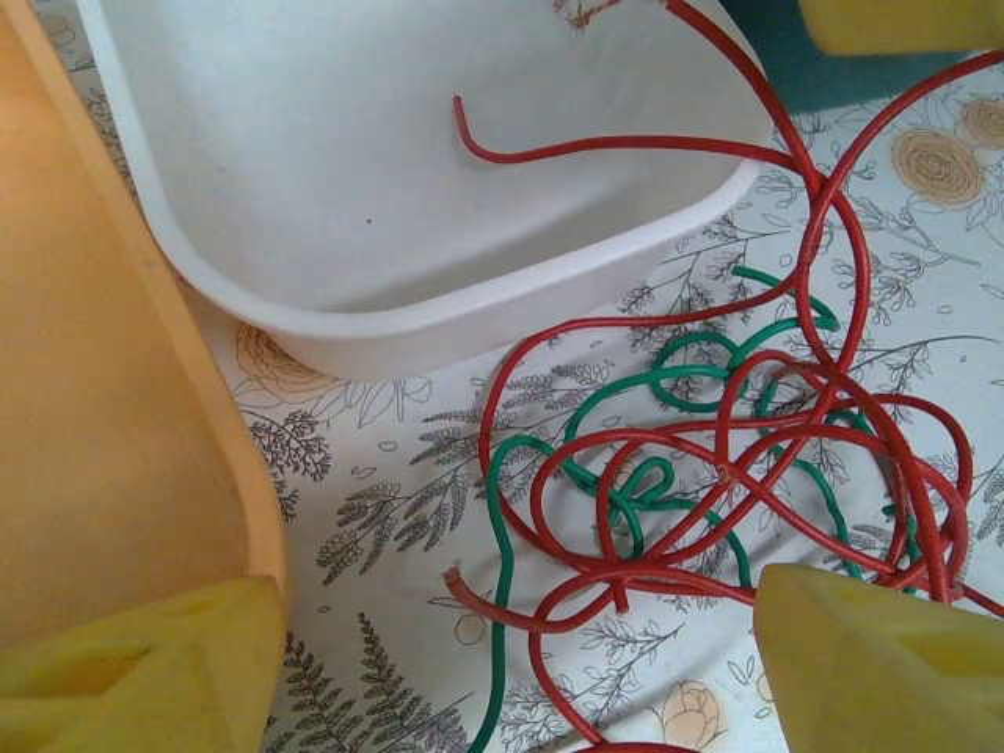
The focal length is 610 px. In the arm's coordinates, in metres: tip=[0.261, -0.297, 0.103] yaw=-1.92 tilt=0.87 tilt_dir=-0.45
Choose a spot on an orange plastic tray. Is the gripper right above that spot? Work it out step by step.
Orange plastic tray: at (137, 501)
Spot straight below the gripper: (485, 618)
Error right in the image ≈ -0.098 m
Error up in the image ≈ 0.030 m
Image right, in the arm's axes = (cos(yaw), sin(yaw)) = (cos(-1.92), sin(-1.92)) = (-0.342, -0.940)
Image up, in the arm's axes = (-sin(yaw), cos(yaw)) = (0.940, -0.342)
Move = error right × image right + error up × image up = -0.098 × (-0.342, -0.940) + 0.030 × (0.940, -0.342) = (0.062, 0.082) m
Goal = tip + move = (0.261, -0.297) + (0.062, 0.082) = (0.323, -0.215) m
Length of the move = √(0.062² + 0.082²) = 0.103 m
Lined up (within 0.02 m)? 0.103 ≥ 0.02, so no
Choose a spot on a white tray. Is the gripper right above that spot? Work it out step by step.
White tray: at (316, 195)
Spot straight below the gripper: (485, 618)
Error right in the image ≈ -0.059 m
Error up in the image ≈ 0.137 m
Image right, in the arm's axes = (cos(yaw), sin(yaw)) = (cos(-1.92), sin(-1.92)) = (-0.342, -0.940)
Image up, in the arm's axes = (-sin(yaw), cos(yaw)) = (0.940, -0.342)
Move = error right × image right + error up × image up = -0.059 × (-0.342, -0.940) + 0.137 × (0.940, -0.342) = (0.149, 0.009) m
Goal = tip + move = (0.261, -0.297) + (0.149, 0.009) = (0.410, -0.288) m
Length of the move = √(0.149² + 0.009²) = 0.149 m
Lined up (within 0.02 m)? 0.149 ≥ 0.02, so no
